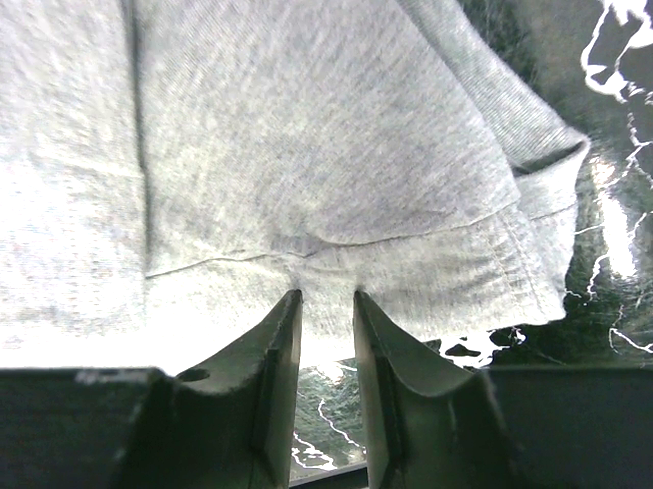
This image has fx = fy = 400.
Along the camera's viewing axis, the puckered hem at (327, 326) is 17 centimetres out.
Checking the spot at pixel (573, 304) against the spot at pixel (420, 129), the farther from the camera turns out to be the spot at pixel (573, 304).
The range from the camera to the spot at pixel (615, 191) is 14 centimetres.
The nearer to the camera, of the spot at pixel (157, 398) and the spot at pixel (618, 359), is the spot at pixel (157, 398).
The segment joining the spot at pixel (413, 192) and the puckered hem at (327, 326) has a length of 7 centimetres.
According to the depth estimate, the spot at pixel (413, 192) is 13 centimetres from the camera.
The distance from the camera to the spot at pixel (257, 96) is 11 centimetres.
